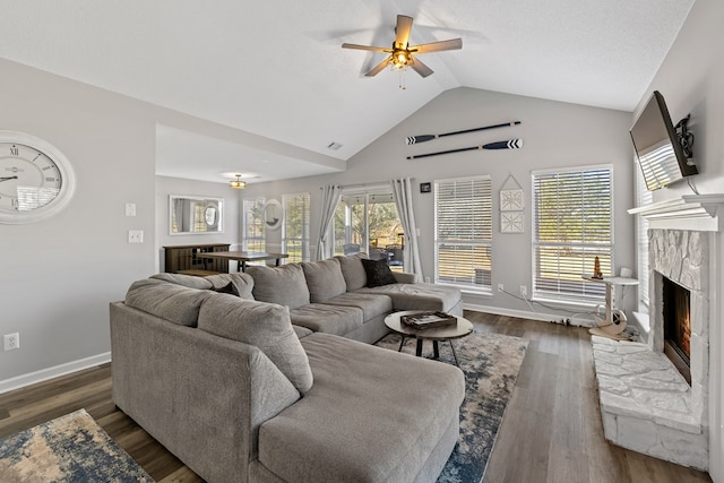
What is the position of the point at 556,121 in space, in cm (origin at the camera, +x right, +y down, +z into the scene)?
(259, -160, 440)

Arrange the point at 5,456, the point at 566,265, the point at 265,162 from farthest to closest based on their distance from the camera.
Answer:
1. the point at 265,162
2. the point at 566,265
3. the point at 5,456

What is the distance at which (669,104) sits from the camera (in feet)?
8.45

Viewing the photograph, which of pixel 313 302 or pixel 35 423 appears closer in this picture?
pixel 35 423

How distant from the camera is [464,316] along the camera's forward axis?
4.77m

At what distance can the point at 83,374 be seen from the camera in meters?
2.85

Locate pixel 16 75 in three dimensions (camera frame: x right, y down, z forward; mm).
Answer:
(-2727, -1312, 2596)

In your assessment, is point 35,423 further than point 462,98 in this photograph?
No

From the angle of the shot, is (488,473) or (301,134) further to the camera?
(301,134)

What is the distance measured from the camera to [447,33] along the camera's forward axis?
3.39 m

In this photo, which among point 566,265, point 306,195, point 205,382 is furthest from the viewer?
point 306,195

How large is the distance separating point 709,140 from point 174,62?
408 cm

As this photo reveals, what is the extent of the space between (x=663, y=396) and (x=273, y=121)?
15.5 ft

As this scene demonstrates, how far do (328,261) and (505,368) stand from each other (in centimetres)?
223

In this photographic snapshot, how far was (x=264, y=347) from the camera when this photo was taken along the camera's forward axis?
1.48m

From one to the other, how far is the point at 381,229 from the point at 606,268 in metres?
3.48

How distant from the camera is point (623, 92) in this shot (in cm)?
343

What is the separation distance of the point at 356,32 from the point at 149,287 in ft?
10.1

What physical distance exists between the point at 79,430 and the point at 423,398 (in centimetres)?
213

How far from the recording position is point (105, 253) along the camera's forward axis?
312cm

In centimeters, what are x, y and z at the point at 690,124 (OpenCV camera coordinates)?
(215, -76, 215)

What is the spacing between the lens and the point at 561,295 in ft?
14.6

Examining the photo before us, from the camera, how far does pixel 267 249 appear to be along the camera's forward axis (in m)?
8.00
